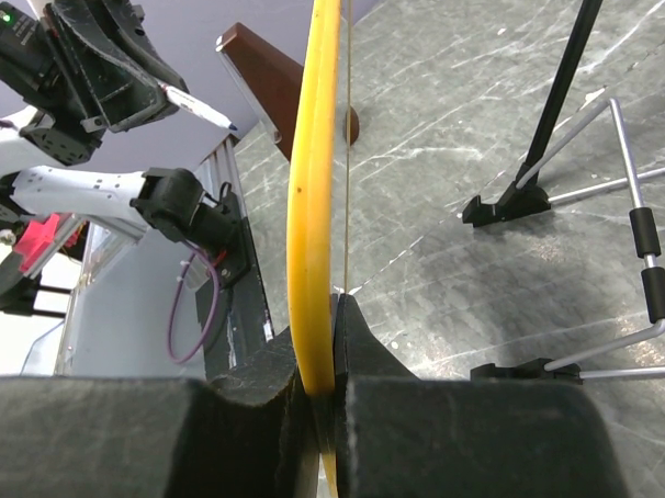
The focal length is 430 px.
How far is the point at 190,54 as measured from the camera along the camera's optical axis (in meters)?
0.773

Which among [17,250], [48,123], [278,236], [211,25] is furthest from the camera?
[17,250]

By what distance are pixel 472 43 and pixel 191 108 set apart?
400 mm

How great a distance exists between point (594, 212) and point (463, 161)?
0.150 m

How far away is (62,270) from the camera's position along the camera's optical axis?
6.367 feet

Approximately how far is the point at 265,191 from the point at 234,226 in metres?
0.078

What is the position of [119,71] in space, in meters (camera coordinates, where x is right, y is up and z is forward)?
(-0.164, 0.136, 0.336)

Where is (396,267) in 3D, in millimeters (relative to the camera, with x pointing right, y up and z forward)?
(67, -19, 448)

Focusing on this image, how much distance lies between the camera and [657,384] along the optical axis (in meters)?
0.262

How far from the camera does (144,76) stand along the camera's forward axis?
0.313 m

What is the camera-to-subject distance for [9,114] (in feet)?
2.452

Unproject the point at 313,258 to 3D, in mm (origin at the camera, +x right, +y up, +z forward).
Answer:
(-3, -2, 70)

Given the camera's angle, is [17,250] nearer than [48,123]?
No

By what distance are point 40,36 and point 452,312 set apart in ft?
1.401

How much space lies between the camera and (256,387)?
0.072 meters

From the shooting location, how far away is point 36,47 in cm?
38.0

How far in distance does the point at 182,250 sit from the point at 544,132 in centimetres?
63.3

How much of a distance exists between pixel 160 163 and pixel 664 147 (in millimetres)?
853

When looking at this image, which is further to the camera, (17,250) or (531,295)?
(17,250)

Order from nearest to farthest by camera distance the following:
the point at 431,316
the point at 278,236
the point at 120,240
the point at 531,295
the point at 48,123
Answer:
the point at 531,295
the point at 431,316
the point at 48,123
the point at 278,236
the point at 120,240

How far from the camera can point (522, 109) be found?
0.436m

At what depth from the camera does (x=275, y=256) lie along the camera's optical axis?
23.53 inches

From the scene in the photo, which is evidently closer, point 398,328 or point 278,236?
point 398,328
